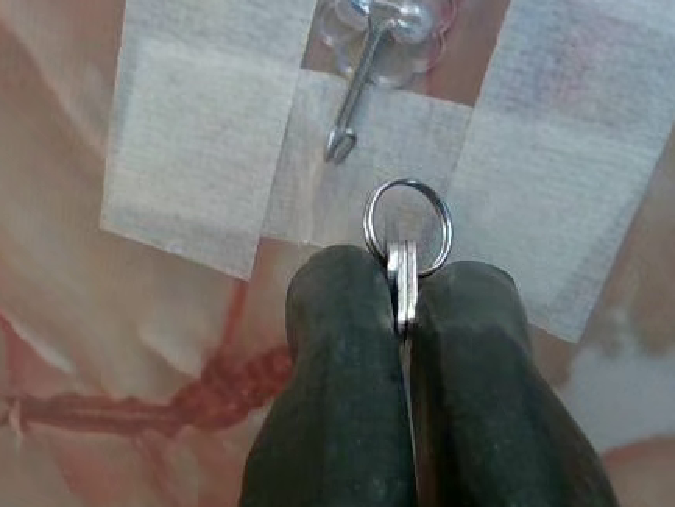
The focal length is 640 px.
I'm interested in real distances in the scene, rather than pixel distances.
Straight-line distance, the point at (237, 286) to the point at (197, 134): 3.2 centimeters.
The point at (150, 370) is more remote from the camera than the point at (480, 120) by 3.5 centimeters.
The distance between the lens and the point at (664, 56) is 10.0 centimeters.
